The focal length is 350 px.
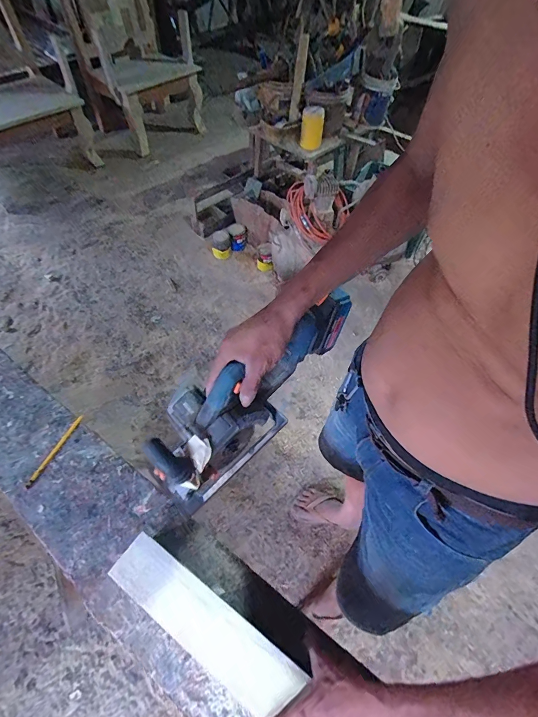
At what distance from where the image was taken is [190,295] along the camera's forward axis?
6.140 feet

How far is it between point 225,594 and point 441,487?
41.8cm

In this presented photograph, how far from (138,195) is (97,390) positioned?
1483 mm

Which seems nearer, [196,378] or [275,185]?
[196,378]

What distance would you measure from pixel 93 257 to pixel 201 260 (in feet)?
2.007

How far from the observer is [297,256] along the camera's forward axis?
1674 millimetres

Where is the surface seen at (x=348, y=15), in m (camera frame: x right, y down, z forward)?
(0.380, -1.635, 1.684)

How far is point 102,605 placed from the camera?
0.585m

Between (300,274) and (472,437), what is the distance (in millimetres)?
280

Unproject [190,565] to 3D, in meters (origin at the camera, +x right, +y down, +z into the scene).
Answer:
(-0.139, 0.366, 0.623)

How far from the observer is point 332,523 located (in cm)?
124.8

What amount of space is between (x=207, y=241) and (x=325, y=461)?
1453 mm

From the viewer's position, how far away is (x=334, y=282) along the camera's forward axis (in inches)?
19.34

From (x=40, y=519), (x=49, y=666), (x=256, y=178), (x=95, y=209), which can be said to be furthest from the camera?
(x=95, y=209)

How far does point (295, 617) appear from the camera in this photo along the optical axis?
1.876 ft

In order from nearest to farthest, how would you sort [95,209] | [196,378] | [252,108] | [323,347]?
1. [323,347]
2. [196,378]
3. [252,108]
4. [95,209]

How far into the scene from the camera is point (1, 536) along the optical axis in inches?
47.44

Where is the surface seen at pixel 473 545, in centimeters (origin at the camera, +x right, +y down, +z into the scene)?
(25.1, 23.0, 43.4)

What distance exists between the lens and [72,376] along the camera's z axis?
5.164ft

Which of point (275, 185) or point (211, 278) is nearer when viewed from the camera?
point (211, 278)

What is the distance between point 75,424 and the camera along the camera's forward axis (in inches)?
29.41

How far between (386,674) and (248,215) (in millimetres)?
2053

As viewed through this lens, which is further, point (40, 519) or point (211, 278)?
point (211, 278)
